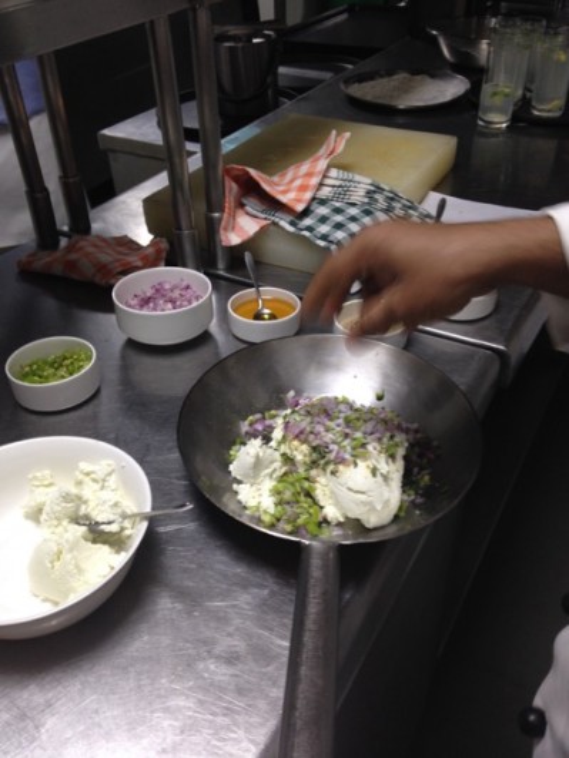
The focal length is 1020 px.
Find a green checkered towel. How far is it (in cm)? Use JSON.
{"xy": [338, 208], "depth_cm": 140.2}
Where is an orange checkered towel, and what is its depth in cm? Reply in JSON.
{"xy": [96, 258], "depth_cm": 139.1}
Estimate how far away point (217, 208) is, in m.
1.394
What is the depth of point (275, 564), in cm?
103.0
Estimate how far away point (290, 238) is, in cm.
142.5
